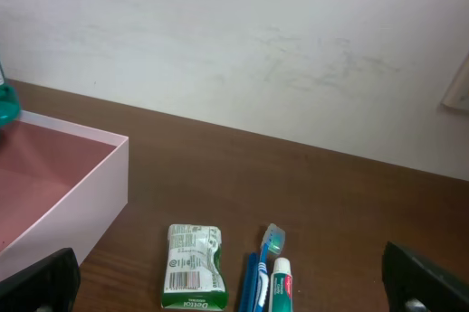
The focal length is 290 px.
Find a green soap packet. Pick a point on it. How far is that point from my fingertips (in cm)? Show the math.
Where the fingertips would meet: at (218, 264), depth: about 9.5 cm
Green soap packet: at (195, 291), depth: about 24.1 cm
Forward = object depth - fingertip depth = 24.1 - 9.5 = 14.6 cm
Right of the fingertips: about -2.0 cm
Down from the fingertips: about 7.6 cm
Straight-line distance = sqrt(forward^2 + right^2 + down^2) = sqrt(14.6^2 + (-2.0)^2 + 7.6^2) = 16.6 cm
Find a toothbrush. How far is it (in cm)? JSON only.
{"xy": [274, 235], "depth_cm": 34.3}
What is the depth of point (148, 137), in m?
0.532
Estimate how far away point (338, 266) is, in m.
0.338
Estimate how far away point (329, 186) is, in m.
0.495
